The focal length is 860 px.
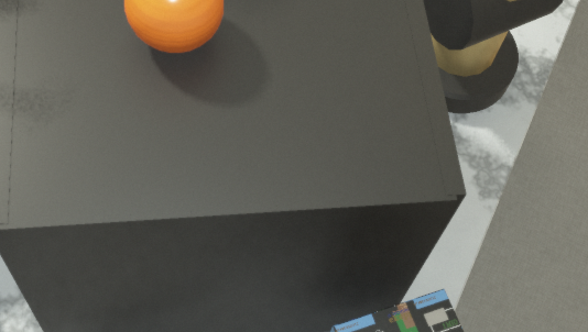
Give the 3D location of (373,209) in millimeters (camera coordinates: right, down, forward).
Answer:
(52, 28, 564)

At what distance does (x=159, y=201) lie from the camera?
0.55 metres

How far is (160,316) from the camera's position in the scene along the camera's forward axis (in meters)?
0.71

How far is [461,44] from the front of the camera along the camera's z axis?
0.82 meters

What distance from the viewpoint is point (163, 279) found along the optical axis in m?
0.64

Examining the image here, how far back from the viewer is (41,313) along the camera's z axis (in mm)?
671

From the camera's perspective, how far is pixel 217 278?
64.6 centimetres

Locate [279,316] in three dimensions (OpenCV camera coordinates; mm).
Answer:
(-13, 130, 745)

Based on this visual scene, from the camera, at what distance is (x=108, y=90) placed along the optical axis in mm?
581

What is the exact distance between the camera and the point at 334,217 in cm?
56.8

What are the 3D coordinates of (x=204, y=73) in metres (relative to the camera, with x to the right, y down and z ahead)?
(-0.062, -0.064, 0.594)

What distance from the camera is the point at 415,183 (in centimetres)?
56.9
